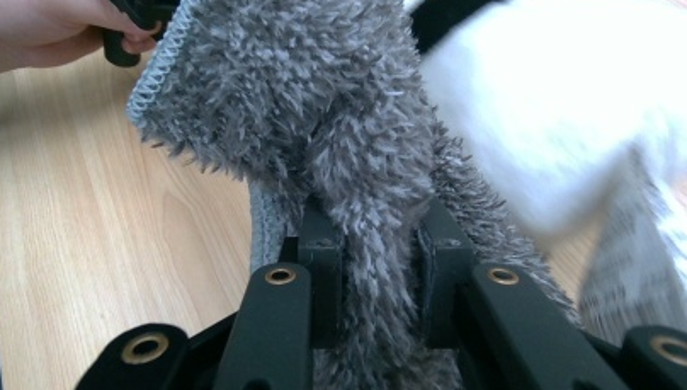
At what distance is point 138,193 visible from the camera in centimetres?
26.1

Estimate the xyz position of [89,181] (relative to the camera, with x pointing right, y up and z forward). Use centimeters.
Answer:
(-18.8, 1.0, 27.0)

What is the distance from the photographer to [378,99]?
85 millimetres

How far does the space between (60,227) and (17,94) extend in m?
0.15

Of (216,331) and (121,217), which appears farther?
(121,217)

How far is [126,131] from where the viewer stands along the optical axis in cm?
28.7

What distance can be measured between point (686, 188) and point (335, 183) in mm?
250

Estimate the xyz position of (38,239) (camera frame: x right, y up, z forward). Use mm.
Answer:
(-213, -31, 253)

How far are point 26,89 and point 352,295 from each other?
1.268ft

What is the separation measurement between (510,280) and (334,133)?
0.05m

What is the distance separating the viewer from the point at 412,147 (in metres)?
0.09

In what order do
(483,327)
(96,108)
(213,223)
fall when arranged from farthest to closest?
1. (96,108)
2. (213,223)
3. (483,327)

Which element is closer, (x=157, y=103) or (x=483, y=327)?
(x=483, y=327)

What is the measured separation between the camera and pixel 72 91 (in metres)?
0.31

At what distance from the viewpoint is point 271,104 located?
0.287 feet

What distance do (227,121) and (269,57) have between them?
1.9cm

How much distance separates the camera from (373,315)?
0.08 metres

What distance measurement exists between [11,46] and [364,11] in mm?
244

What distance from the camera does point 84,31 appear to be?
0.739 ft

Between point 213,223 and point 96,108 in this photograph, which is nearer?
point 213,223

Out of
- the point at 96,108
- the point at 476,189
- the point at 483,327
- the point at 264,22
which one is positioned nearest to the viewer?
the point at 483,327

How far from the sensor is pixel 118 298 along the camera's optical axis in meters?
0.23

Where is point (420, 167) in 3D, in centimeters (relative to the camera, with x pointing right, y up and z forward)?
(1.8, 0.6, 8.5)
